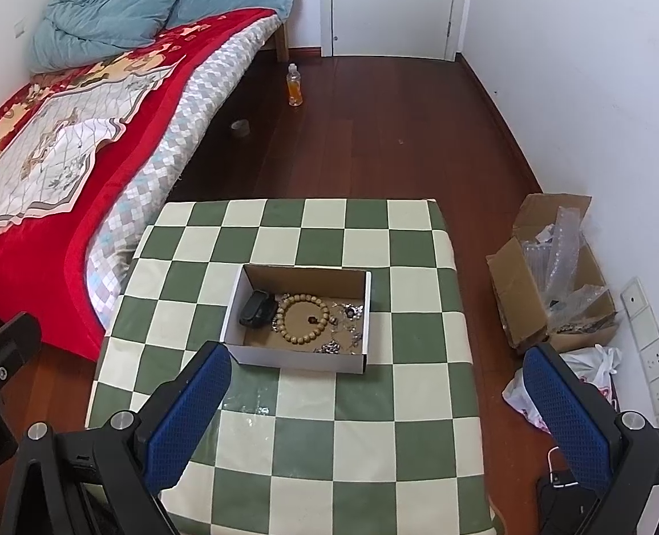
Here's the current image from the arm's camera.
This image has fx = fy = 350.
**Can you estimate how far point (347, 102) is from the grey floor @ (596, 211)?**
Not in this picture

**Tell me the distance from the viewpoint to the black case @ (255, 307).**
Approx. 46.9 cm

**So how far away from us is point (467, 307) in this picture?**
Approx. 99.9 cm

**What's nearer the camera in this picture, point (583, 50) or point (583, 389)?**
Point (583, 389)

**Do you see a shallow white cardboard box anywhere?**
Yes

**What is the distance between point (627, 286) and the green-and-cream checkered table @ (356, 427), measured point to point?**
Approx. 79.5 cm

